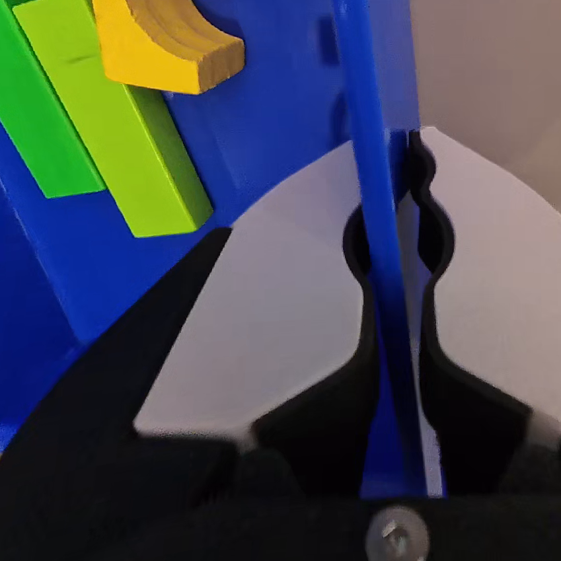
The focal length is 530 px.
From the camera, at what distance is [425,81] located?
16.0 centimetres

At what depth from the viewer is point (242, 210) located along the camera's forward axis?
0.689 feet

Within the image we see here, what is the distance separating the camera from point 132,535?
6.5 centimetres

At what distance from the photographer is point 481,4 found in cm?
13.8

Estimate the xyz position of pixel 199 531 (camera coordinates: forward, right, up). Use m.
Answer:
(0.060, -0.006, -0.023)

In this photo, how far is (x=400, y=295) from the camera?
9.9cm

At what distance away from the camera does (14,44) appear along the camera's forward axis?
0.188 meters

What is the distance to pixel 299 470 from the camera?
79mm

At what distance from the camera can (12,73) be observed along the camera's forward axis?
195mm

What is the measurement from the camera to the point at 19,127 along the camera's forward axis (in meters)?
0.209
